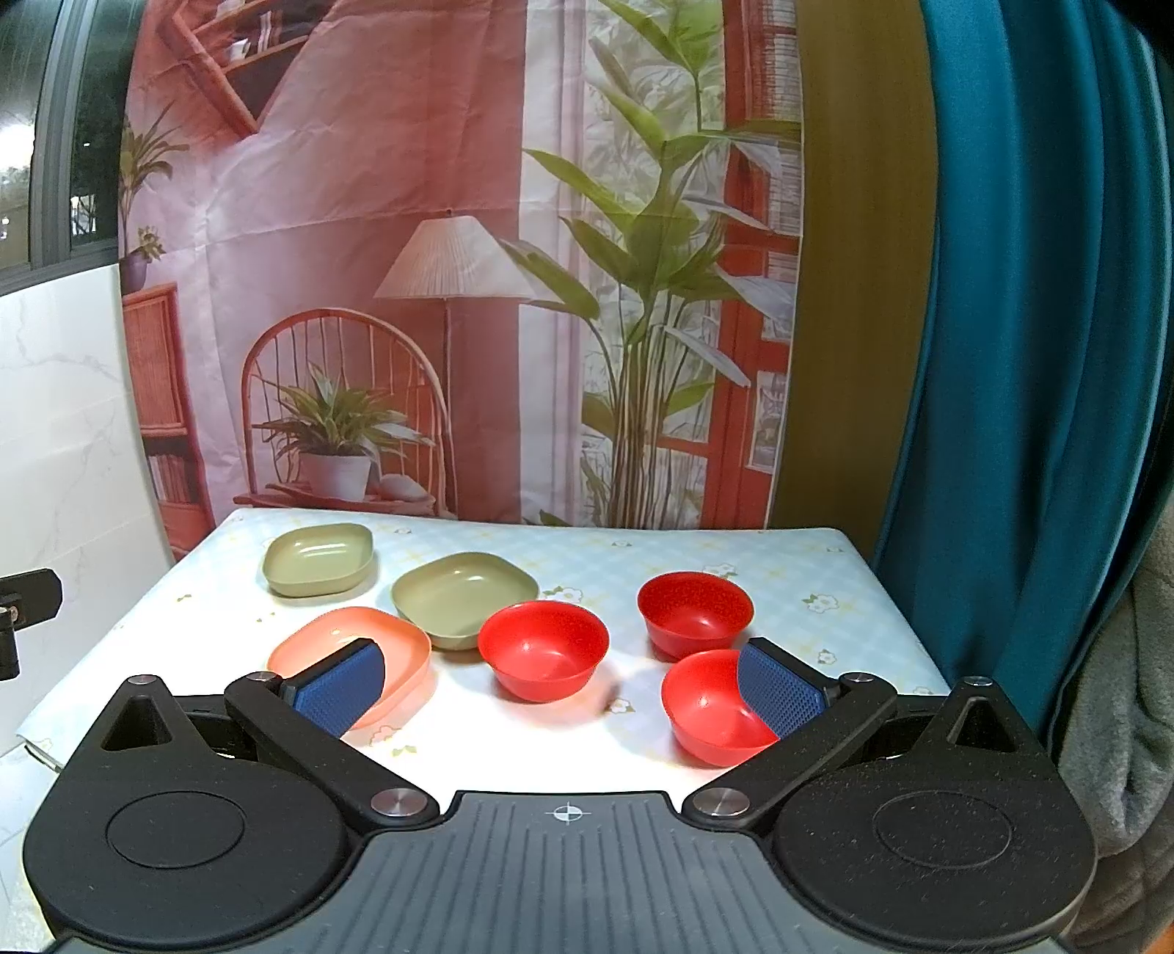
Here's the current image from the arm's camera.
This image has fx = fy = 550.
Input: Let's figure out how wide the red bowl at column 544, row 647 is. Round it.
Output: 11 cm
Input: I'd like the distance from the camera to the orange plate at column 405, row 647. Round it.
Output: 52 cm
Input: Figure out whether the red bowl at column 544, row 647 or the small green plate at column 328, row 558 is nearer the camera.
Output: the red bowl
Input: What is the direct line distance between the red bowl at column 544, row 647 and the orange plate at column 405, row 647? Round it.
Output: 14 cm
